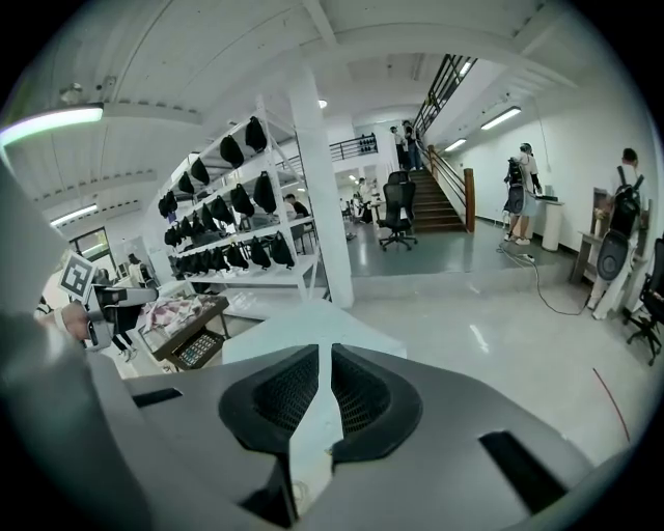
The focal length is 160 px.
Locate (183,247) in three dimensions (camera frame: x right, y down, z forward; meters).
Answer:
(-2.253, -0.311, 1.895)

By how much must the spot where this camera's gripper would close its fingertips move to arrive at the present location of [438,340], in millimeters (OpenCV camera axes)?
(887, 541, 957)

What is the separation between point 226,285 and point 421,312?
293.3cm

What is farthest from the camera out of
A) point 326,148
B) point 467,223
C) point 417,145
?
point 417,145

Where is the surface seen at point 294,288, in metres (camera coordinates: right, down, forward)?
(-0.467, 0.280, 2.021)

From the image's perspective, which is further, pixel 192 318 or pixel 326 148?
pixel 326 148

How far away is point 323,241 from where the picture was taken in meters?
1.500

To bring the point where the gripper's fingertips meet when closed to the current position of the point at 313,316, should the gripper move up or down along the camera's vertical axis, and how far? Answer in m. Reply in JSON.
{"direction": "down", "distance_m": 0.159}

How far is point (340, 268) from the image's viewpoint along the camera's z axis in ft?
5.213

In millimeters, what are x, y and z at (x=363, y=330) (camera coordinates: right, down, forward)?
(123, 228, 543)

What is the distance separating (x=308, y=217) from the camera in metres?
1.467

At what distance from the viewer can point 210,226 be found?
1191 millimetres

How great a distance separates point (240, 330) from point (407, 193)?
2.703 metres

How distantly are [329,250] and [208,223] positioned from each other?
3.801ft

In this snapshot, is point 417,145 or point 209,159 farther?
point 417,145

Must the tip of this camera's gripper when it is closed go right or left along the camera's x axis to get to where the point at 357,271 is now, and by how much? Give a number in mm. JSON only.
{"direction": "right", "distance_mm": 344}

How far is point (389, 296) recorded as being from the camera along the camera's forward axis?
1.698 m

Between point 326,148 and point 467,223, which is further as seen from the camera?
point 467,223

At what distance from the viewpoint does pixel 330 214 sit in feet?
4.609

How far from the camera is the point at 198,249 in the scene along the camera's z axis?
142.9cm

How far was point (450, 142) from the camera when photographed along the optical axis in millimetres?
3078

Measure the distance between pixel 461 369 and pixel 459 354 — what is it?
13.7cm

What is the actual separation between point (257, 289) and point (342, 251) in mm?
1441

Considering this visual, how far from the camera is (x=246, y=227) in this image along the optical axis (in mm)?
1522

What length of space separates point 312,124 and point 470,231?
3.298 m

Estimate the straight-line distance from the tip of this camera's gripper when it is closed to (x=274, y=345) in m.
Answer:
0.528

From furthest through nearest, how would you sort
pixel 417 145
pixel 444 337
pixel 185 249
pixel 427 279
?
1. pixel 417 145
2. pixel 185 249
3. pixel 427 279
4. pixel 444 337
